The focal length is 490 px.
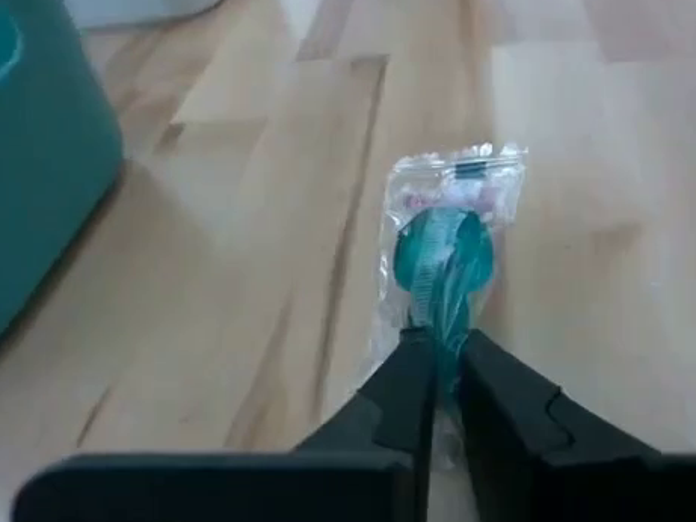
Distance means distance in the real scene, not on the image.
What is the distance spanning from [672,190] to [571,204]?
0.03 metres

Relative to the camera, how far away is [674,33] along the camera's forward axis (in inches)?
7.30

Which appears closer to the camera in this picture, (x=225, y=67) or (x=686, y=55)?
(x=686, y=55)

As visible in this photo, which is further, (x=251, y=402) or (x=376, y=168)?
(x=376, y=168)

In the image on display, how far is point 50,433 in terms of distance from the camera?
0.401 ft

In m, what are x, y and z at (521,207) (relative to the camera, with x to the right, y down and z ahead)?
(0.051, -0.016, 0.139)

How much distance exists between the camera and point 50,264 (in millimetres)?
153

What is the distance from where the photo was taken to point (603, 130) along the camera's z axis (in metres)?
0.15

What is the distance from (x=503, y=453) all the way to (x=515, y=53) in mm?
179

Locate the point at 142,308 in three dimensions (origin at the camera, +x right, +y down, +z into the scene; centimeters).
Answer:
(-5.7, 1.3, 14.3)

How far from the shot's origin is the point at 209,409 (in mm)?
117

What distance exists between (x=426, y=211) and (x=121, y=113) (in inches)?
6.39

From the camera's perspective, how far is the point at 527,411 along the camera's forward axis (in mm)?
66

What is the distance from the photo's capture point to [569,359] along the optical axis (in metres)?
0.11

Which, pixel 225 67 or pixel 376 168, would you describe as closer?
pixel 376 168

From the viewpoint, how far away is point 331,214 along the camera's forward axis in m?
0.15

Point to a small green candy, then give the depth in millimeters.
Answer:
(444,251), 110 millimeters
